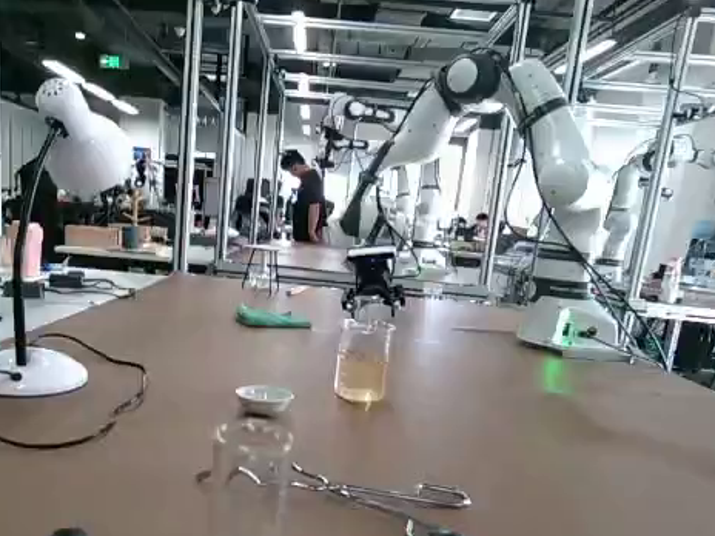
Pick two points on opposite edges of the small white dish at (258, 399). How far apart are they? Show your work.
Physical span ≈ 5.8 cm
Edge pixels: (239, 401), (290, 401)
Span in the image = 290 − 239 = 51 px
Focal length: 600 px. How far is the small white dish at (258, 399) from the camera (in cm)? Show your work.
Depth = focal length × physical span / span in the image = 600 × 5.8 / 51 = 68.2 cm
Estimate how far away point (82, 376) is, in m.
0.754
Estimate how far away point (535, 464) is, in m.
0.621
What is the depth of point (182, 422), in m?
0.644
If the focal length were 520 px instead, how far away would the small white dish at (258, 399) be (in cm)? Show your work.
Depth = focal length × physical span / span in the image = 520 × 5.8 / 51 = 59.1 cm
